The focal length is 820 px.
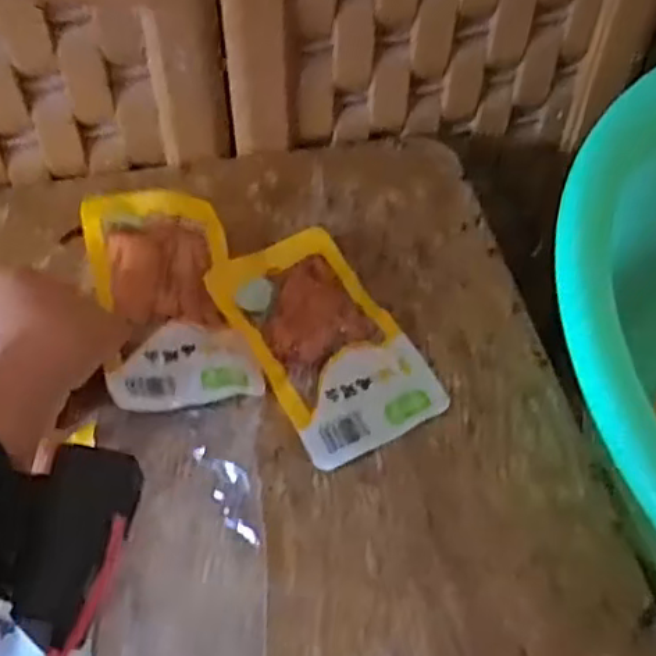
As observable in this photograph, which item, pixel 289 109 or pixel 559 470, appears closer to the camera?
pixel 559 470

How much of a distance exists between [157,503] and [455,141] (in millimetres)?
347

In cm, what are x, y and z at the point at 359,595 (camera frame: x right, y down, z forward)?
(1.5, 12.4, 37.8)

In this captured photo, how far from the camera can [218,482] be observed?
40.3cm

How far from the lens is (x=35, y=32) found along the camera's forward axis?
464mm

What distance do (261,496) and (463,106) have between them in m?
0.32

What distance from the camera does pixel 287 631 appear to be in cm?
36.8

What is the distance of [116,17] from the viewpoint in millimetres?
466

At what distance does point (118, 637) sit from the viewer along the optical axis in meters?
0.36

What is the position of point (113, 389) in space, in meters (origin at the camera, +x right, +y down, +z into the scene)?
(-0.110, 0.032, 0.419)

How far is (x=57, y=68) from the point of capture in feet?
1.59

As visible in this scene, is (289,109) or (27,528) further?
(289,109)

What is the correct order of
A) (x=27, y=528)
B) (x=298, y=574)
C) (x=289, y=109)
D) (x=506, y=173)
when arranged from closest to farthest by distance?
(x=27, y=528), (x=298, y=574), (x=289, y=109), (x=506, y=173)

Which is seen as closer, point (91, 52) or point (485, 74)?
point (91, 52)

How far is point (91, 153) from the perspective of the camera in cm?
54.4

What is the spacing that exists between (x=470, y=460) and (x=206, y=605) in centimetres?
15.0

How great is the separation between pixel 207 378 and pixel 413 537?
5.36 inches

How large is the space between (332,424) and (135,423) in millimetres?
102

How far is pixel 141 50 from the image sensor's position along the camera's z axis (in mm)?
488

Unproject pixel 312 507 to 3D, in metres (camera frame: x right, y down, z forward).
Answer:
(-0.008, 0.089, 0.404)

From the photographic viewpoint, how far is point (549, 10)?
525 mm

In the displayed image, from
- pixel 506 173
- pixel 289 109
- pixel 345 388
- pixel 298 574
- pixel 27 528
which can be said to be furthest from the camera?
pixel 506 173

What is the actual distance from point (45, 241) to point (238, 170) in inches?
5.25
